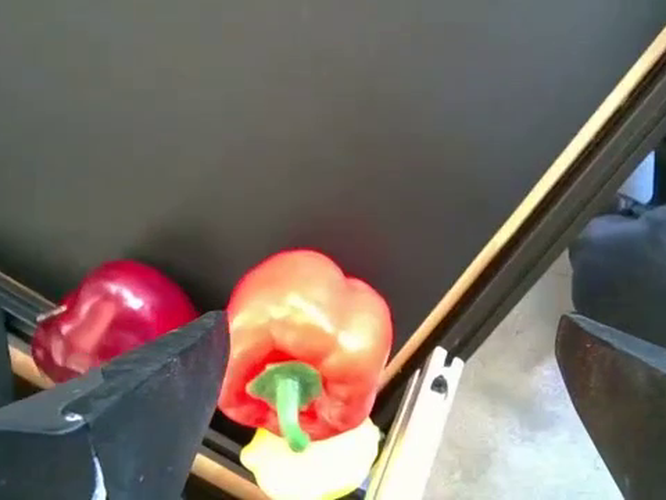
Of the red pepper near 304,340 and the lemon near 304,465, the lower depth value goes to the red pepper.
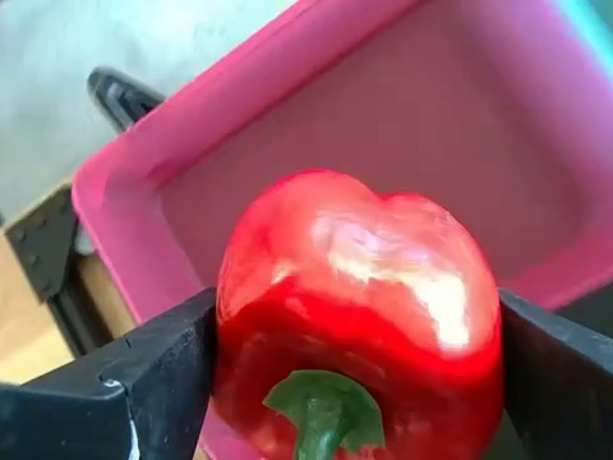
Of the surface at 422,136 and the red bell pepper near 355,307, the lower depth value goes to the red bell pepper near 355,307.
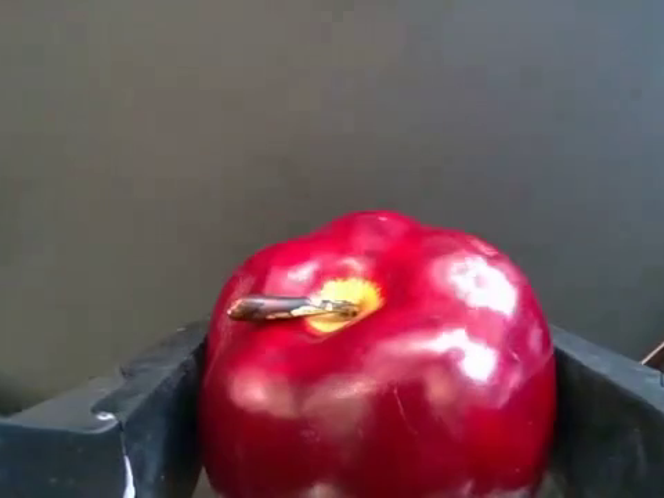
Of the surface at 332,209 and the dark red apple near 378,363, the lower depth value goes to the dark red apple near 378,363.
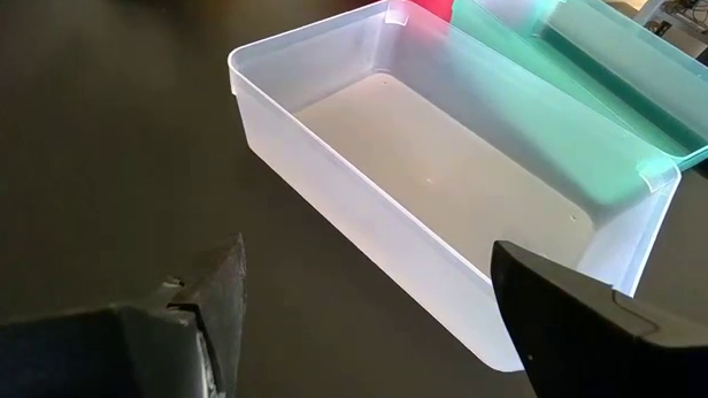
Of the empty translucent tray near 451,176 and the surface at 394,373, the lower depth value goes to the surface at 394,373.
